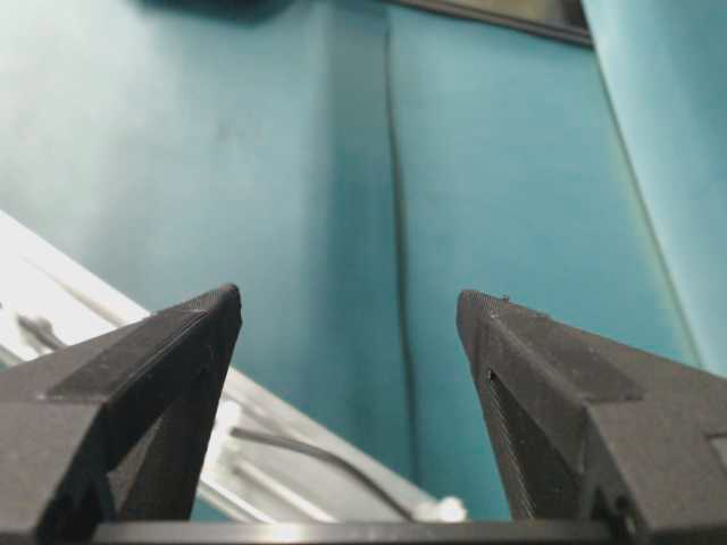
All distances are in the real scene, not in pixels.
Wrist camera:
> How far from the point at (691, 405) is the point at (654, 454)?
14 mm
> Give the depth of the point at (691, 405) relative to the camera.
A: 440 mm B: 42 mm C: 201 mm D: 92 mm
D
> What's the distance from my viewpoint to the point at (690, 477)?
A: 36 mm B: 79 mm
B
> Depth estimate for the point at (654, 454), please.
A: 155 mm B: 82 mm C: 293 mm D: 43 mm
B
